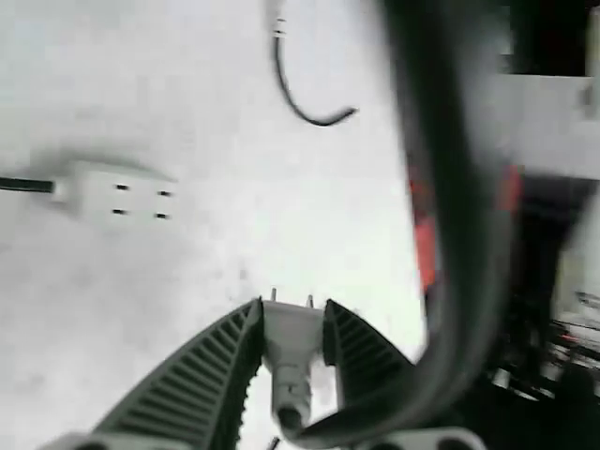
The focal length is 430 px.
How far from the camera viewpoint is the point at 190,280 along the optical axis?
277 millimetres

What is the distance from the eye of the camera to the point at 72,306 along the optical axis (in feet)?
0.730

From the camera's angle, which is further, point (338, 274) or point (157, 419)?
point (338, 274)

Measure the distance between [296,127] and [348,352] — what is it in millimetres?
224

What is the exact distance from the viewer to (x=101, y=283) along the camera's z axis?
231 mm

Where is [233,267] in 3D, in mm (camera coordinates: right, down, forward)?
(-41, 33, 303)

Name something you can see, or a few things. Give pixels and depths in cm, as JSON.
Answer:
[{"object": "plug", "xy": [283, 352], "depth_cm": 11.4}]

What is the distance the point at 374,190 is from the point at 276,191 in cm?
13.0

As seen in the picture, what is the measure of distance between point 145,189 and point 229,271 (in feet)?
0.317

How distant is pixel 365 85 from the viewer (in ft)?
1.131

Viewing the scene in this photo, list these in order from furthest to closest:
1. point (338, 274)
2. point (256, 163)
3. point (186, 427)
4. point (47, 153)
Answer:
point (338, 274)
point (256, 163)
point (47, 153)
point (186, 427)

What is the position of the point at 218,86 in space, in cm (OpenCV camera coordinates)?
(-4.2, -7.8, 24.9)

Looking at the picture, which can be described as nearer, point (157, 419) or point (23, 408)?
point (157, 419)

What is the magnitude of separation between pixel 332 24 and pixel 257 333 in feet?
0.830

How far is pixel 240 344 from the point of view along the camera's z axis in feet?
0.338

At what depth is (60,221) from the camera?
0.672ft

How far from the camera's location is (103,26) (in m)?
0.195

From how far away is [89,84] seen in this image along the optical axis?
198 millimetres
